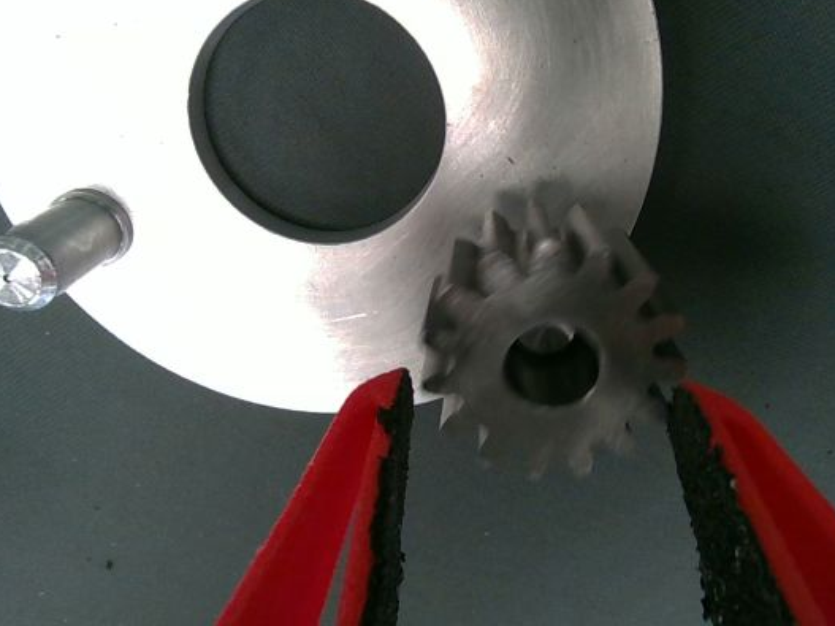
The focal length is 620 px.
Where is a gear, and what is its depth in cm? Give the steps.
Location: (547, 336)
Edges: (483, 456), (615, 232)
Size in pixels = sqrt((615 - 483)^2 + (456 - 232)^2) = 260 px
Real size ≈ 4.2 cm
Depth = focal length * real size / size in pixels = 620 * 4.2 / 260 = 10.0 cm
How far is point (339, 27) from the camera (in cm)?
11.8
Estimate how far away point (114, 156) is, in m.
0.119
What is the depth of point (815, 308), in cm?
14.6
